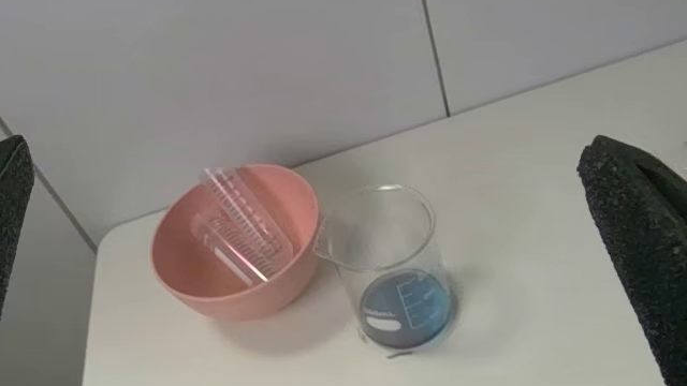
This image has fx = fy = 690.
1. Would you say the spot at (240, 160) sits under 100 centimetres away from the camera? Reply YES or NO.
YES
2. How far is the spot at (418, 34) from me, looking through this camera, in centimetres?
Somewhere near 64 centimetres.
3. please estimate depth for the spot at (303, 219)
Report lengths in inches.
Estimated at 24 inches.
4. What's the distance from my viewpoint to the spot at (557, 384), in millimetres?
Depth: 499 millimetres.
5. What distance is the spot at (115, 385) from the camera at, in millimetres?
Looks like 591 millimetres.
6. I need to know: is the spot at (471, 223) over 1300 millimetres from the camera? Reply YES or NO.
NO
